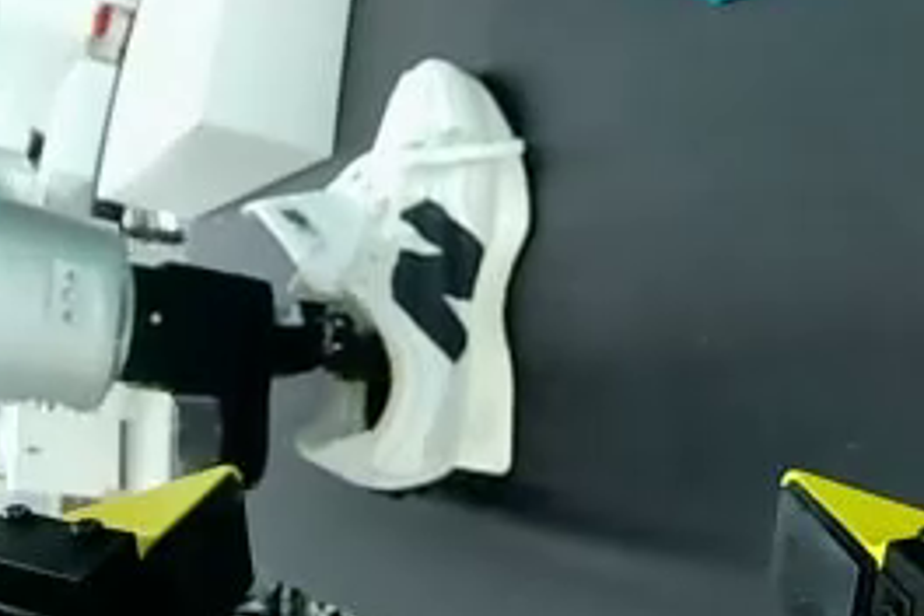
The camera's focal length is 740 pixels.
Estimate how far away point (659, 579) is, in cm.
35.4
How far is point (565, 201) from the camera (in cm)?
45.7
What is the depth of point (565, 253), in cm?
44.9
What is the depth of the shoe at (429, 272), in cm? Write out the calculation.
Real size ~ 13.7 cm
Endpoints: (297, 292), (515, 260)
Apparent size = sqrt((515 - 297)**2 + (292 - 260)**2) = 220 px
Distance = focal length * real size / apparent size = 740 * 13.7 / 220 = 46.1 cm
